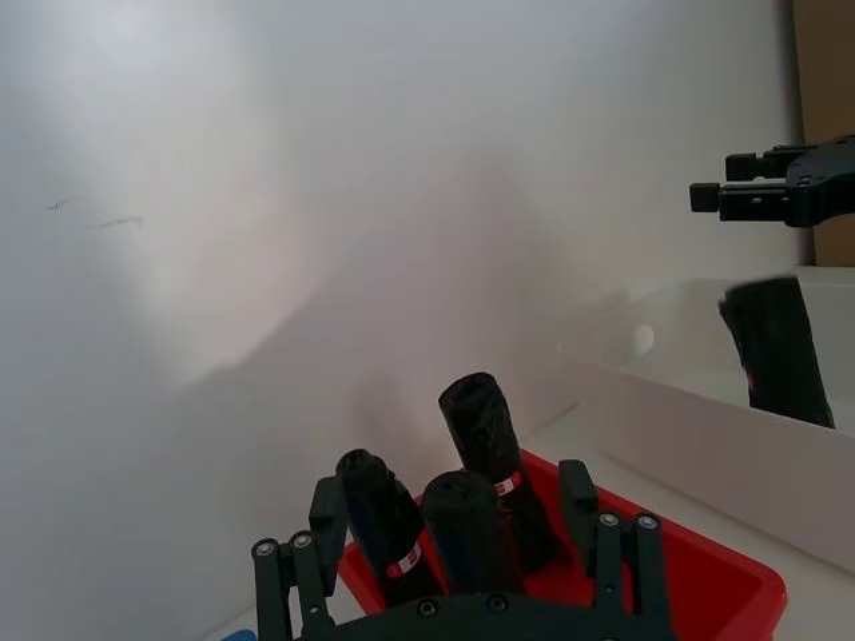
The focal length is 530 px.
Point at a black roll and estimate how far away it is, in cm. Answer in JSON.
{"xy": [473, 406], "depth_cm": 35.3}
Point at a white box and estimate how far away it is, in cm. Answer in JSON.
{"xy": [669, 430], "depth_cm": 40.2}
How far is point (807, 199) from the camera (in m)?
0.298
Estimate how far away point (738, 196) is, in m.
0.321
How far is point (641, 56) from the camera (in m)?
0.610
